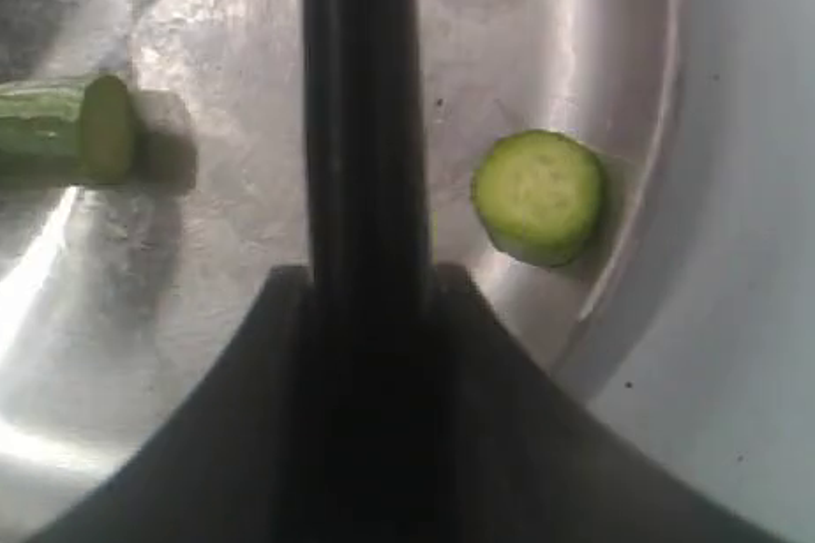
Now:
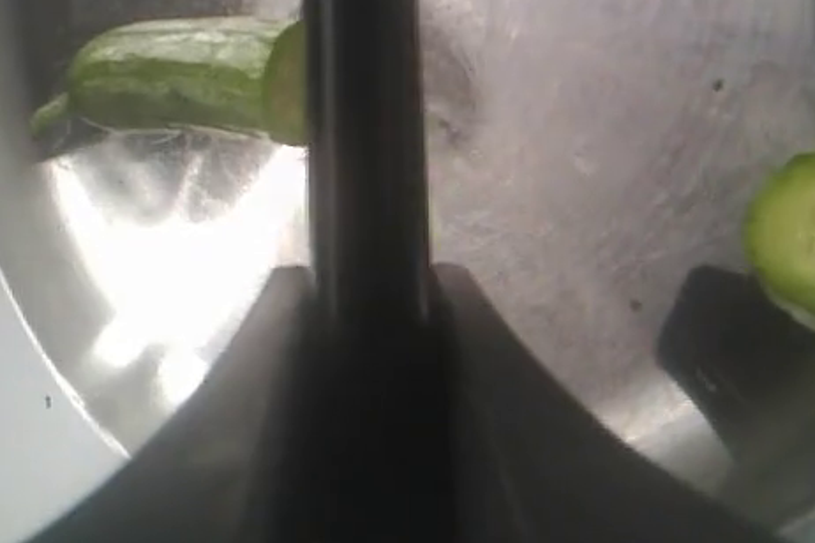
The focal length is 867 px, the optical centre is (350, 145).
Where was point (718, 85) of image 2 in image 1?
[439, 103]
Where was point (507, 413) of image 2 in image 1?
on the gripper
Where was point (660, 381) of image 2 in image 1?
hidden
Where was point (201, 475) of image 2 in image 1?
on the gripper
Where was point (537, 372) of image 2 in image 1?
on the gripper
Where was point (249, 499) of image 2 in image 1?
on the gripper
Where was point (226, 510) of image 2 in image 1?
on the gripper
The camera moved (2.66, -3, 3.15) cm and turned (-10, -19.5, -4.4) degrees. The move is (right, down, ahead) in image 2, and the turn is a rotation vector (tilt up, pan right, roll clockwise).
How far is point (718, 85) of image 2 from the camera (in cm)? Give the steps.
Same point in image 1: (439, 103)
Lens distortion: small
With the camera's turn undone = (439, 103) rotated by (10, 19.5, 4.4) degrees = (778, -45)
Shift in y = -45 - 85 = -130 px
Pixels from centre = -45 - 145 = -190 px
Depth = (focal length * move down - pixels from centre * move ahead) / shift = (867 * (-3) - (-190) * 3.15) / (-130) = (-2601 - (-598.5)) / (-130) = -2002.5 / (-130) = 15.4 cm
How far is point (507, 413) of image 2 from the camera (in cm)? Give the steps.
Same point in image 1: it moves with the camera, so can't triangulate
Estimated depth ≈ 8.6 cm
